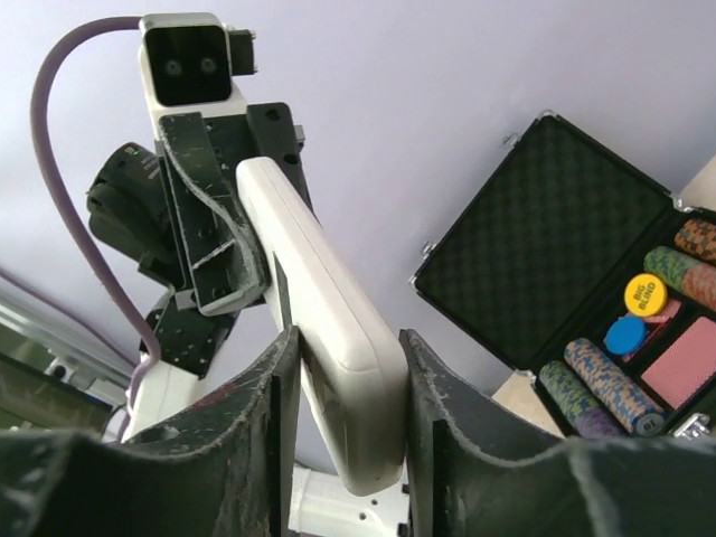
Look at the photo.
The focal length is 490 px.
closest to lens, the point at <265, 129> or the point at <498, 216> ... point at <265, 129>
the point at <344, 385> to the point at <323, 157> dist (metres) ... 0.611
nearer to lens (the point at <464, 282> / the point at <344, 385>) ... point at <344, 385>
the point at <220, 224> camera distance (metres) ... 0.229
